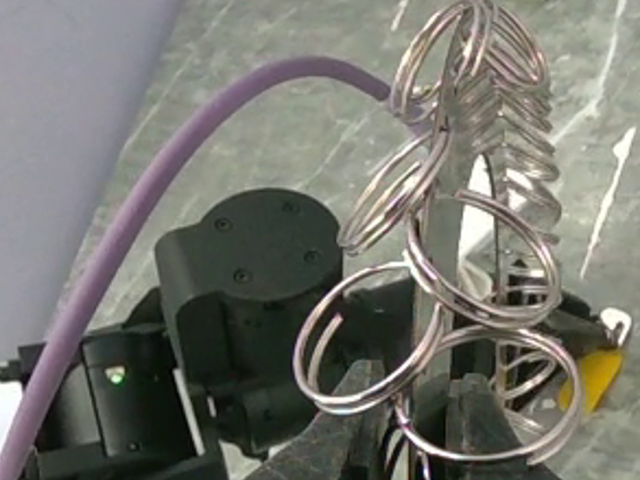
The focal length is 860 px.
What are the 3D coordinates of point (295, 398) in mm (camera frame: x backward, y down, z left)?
(-355, 65, 9)

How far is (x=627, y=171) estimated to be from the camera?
50.1 cm

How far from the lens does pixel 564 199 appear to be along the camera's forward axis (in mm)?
525

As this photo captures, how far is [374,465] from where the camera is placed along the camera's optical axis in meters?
0.107

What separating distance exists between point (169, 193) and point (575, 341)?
43.8cm

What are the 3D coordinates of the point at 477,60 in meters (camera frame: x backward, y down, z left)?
(-0.133, -0.028, -0.025)

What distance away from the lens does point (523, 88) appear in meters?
0.143

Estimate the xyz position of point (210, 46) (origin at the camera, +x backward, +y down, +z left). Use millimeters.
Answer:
(-819, -176, 97)

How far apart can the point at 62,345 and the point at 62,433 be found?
0.129 feet

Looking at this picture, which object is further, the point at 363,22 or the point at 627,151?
the point at 363,22

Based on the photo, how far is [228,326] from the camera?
1.080 ft

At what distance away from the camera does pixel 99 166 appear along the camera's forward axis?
34.39 inches

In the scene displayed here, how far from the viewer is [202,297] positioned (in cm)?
31.9

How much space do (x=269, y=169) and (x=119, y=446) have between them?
15.46 inches

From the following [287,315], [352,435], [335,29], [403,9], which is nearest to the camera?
[352,435]

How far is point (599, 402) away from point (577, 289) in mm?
71

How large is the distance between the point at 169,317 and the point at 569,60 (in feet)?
1.141

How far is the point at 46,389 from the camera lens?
1.116ft

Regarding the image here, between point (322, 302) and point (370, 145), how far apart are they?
1.131 ft

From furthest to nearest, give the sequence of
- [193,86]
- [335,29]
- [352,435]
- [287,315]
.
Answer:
[193,86], [335,29], [287,315], [352,435]

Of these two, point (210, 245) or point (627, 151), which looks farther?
point (627, 151)

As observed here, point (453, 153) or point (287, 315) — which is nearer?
point (453, 153)

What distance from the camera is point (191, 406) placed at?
35.8cm
